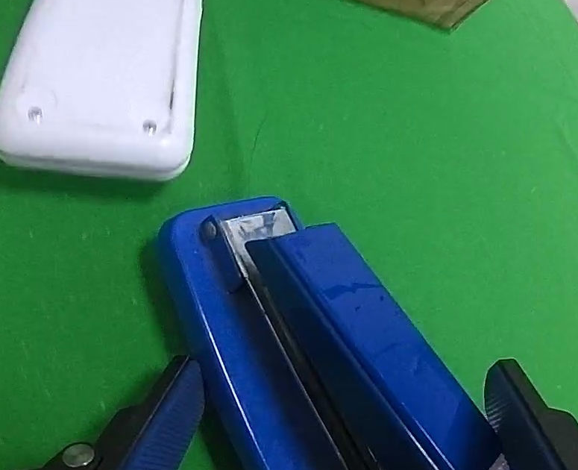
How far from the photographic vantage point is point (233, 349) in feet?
0.401

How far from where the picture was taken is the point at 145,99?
133 mm

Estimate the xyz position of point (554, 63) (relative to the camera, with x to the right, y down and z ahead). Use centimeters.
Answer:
(27.0, -18.1, 39.6)

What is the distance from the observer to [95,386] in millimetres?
123

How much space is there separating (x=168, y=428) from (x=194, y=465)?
39 millimetres

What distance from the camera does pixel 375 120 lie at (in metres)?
0.221

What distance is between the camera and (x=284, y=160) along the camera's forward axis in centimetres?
18.6

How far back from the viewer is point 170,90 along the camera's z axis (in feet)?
0.452

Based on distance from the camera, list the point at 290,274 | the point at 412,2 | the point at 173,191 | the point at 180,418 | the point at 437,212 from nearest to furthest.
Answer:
the point at 180,418
the point at 290,274
the point at 173,191
the point at 437,212
the point at 412,2

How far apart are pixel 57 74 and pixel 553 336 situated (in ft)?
0.863

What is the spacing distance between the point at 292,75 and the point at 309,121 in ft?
0.086

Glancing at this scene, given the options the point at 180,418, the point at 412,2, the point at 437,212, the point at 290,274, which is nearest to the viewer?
the point at 180,418

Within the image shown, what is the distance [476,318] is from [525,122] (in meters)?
0.178

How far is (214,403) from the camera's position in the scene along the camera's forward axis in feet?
0.397

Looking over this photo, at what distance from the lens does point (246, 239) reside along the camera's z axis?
13.7cm

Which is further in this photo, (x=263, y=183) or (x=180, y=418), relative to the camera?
(x=263, y=183)

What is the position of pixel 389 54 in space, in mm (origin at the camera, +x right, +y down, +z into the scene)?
(57, -106, 251)

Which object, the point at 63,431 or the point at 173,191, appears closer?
the point at 63,431

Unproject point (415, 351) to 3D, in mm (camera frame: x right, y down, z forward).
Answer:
(32, 30, 114)

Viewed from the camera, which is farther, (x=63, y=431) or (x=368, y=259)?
(x=368, y=259)

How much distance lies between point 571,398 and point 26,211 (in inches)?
10.77

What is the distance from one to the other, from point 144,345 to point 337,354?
0.201 feet

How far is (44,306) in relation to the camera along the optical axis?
0.125 meters
